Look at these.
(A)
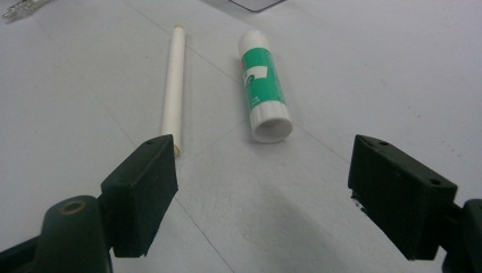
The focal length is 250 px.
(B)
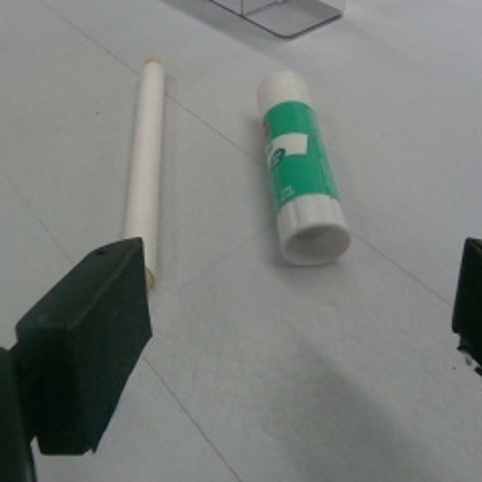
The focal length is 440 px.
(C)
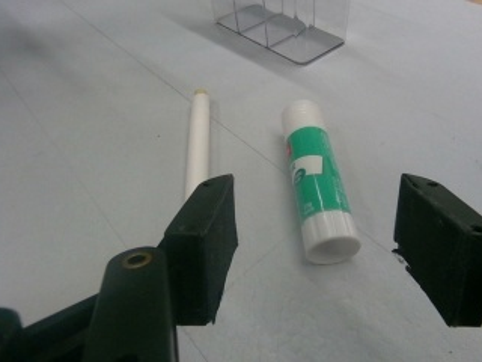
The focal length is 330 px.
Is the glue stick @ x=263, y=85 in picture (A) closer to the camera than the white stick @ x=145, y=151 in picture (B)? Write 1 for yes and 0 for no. 1
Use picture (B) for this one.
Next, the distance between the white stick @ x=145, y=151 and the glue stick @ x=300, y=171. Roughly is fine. approximately 73 mm
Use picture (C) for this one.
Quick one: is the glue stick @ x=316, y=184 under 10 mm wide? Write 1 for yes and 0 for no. 0
